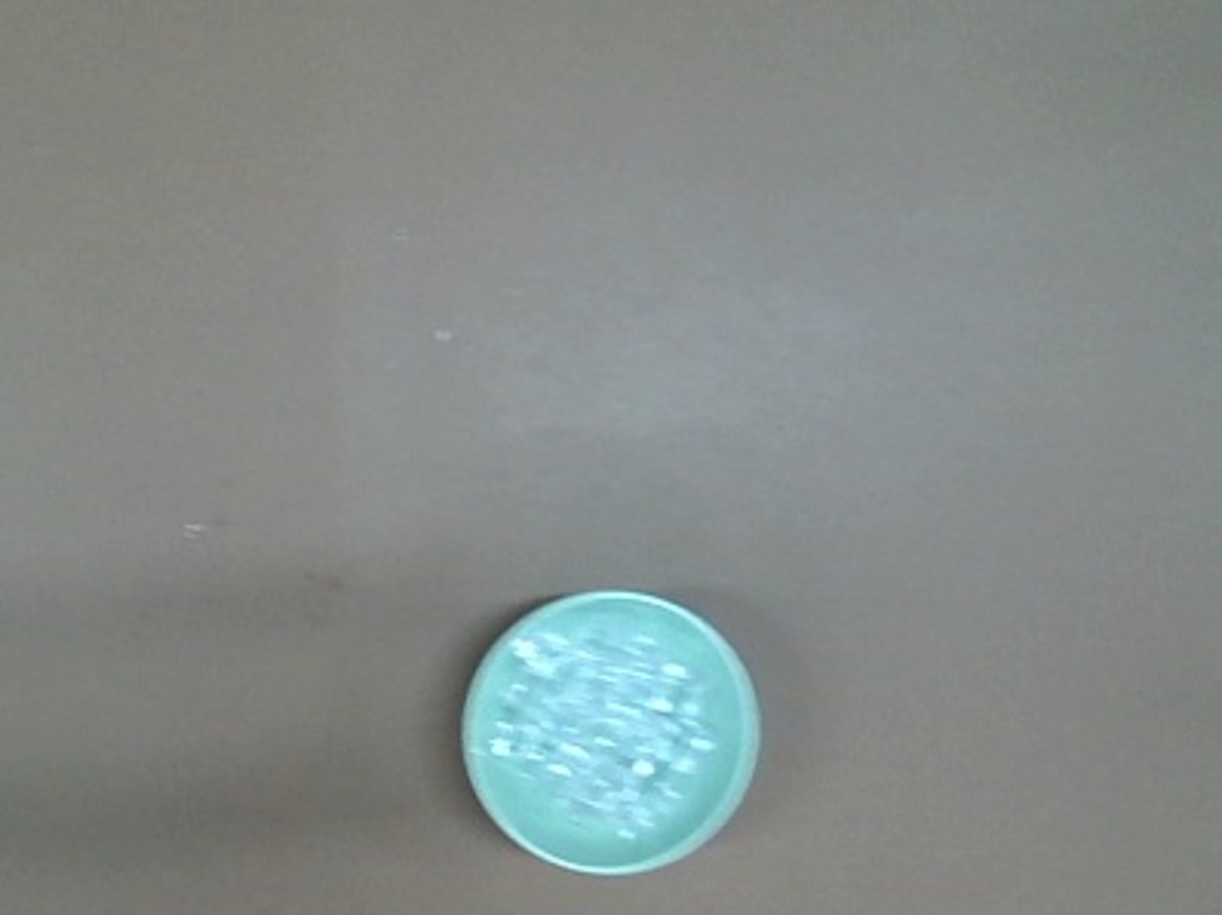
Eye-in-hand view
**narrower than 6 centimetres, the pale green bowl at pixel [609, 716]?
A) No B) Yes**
A)

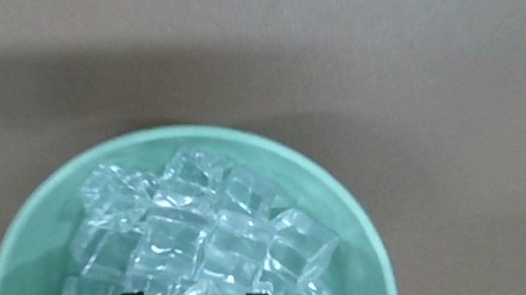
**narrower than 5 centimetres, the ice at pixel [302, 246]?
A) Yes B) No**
A)

